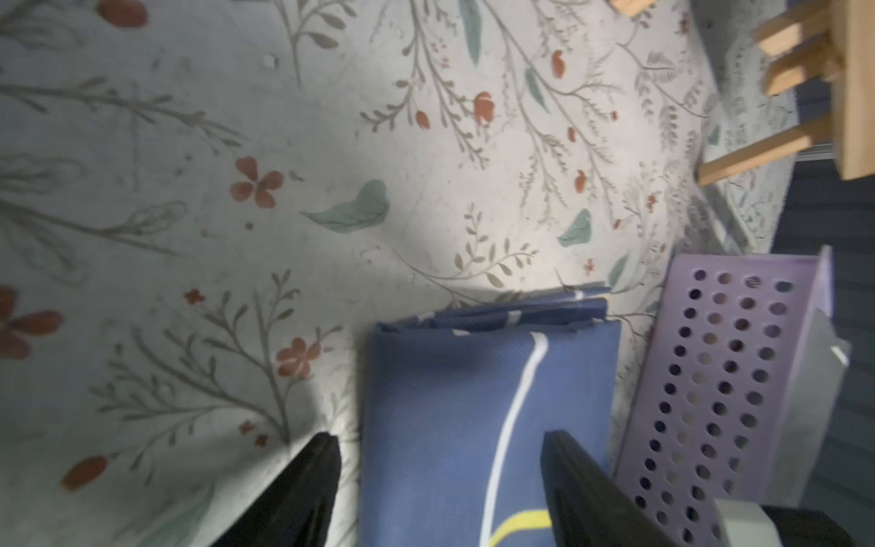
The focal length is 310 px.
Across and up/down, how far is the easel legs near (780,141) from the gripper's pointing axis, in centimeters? right by 25.0, up by 6.8
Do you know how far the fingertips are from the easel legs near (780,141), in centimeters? 31.2
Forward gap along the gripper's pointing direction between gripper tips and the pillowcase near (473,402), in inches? 0.9
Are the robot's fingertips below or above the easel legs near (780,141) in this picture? below
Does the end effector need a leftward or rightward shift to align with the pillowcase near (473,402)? right
